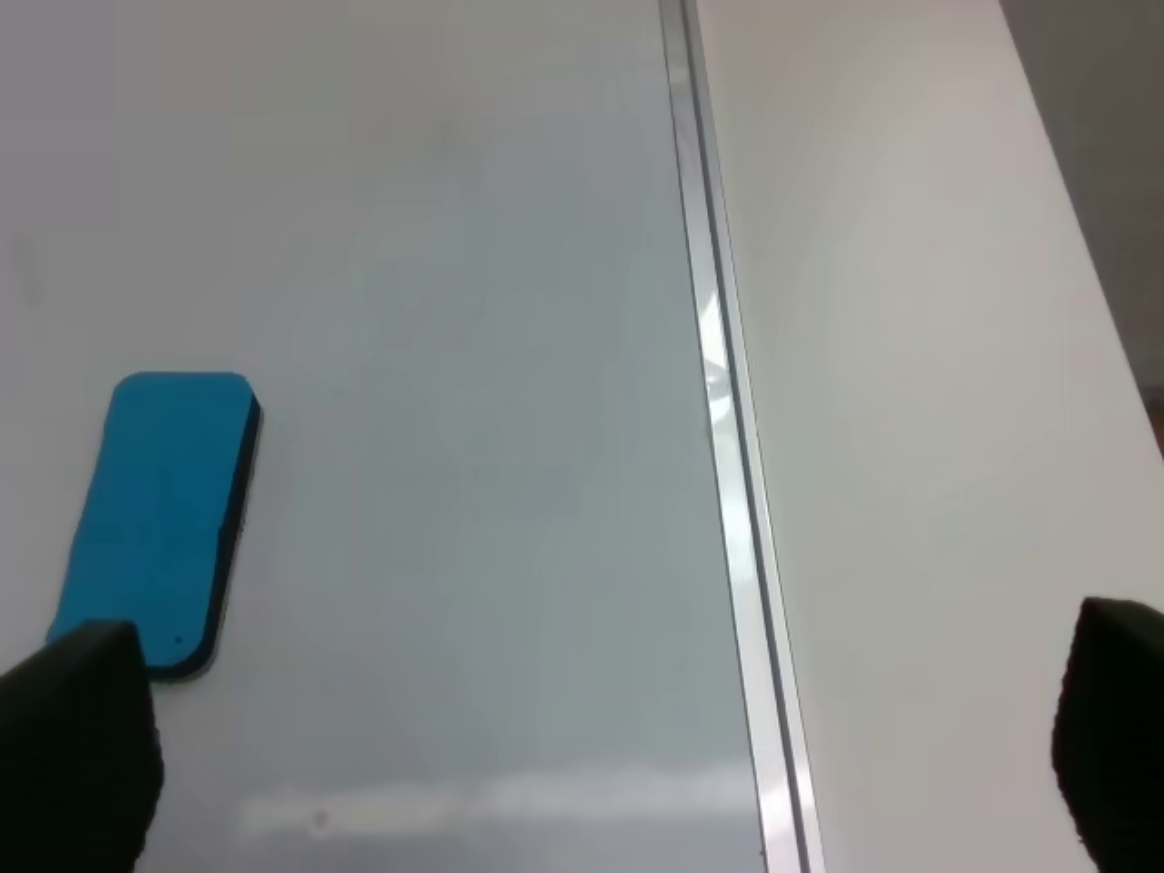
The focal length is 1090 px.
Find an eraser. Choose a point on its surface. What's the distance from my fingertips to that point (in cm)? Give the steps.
Where the fingertips would meet: at (620, 724), depth: about 12.0 cm
Eraser: at (159, 528), depth: about 36.8 cm
Forward = object depth - fingertip depth = 36.8 - 12.0 = 24.8 cm
Right of the fingertips: about -14.4 cm
Down from the fingertips: about -0.2 cm
Straight-line distance = sqrt(forward^2 + right^2 + down^2) = sqrt(24.8^2 + (-14.4)^2 + (-0.2)^2) = 28.7 cm
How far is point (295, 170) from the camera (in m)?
0.472
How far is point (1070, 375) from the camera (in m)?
0.427
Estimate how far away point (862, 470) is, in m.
0.407
